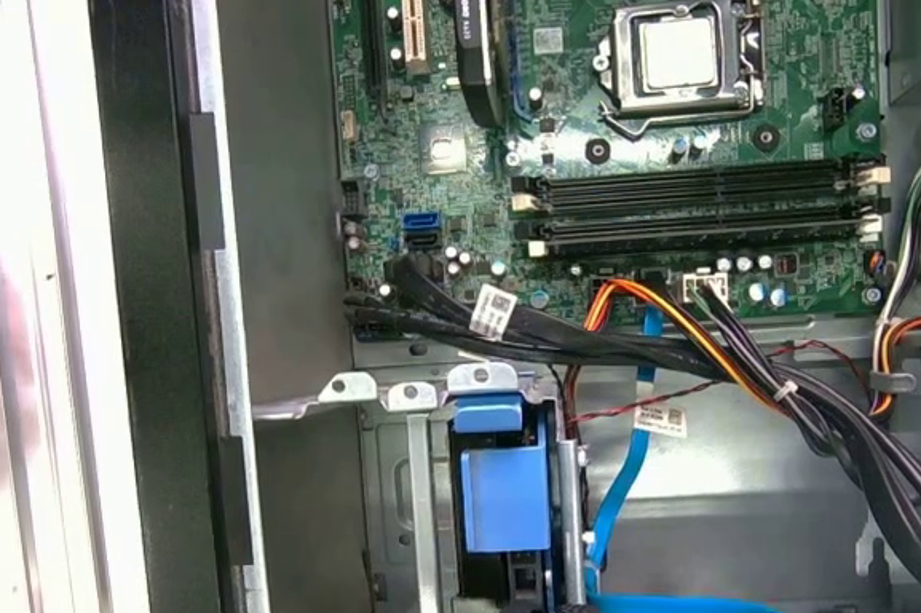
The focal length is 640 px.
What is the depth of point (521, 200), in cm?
27.5
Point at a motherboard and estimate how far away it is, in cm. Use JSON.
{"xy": [545, 149], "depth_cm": 29.0}
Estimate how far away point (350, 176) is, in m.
0.297
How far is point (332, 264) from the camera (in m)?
0.277
